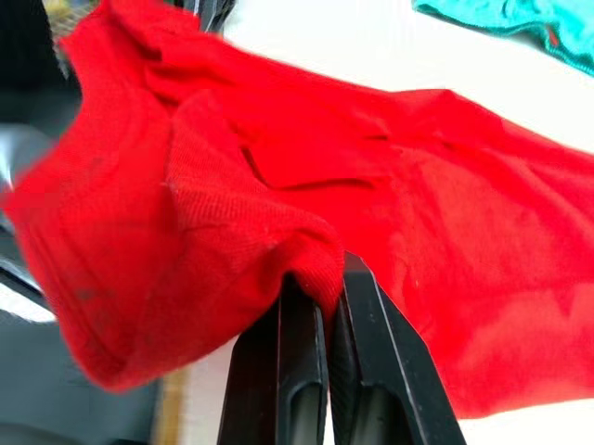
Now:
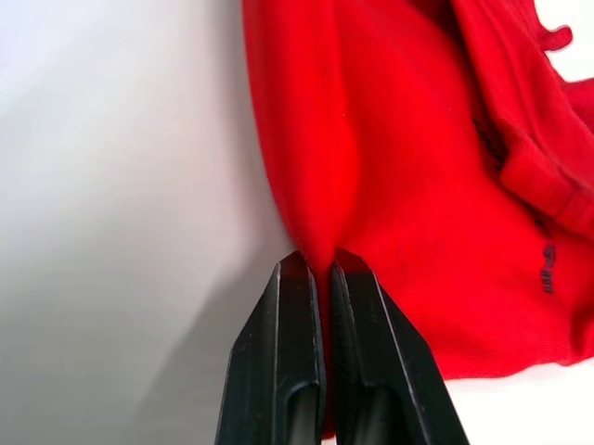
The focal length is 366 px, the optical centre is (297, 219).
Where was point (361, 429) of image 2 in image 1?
on the gripper
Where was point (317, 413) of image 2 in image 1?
on the gripper
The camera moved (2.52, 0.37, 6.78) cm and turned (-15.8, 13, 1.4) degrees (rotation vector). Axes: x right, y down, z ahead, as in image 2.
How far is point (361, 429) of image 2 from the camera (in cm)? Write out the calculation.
In image 1: it moves with the camera, so can't triangulate
Estimated depth: about 6.1 cm
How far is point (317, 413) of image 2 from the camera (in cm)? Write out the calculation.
In image 1: it moves with the camera, so can't triangulate
Estimated depth: about 5.9 cm
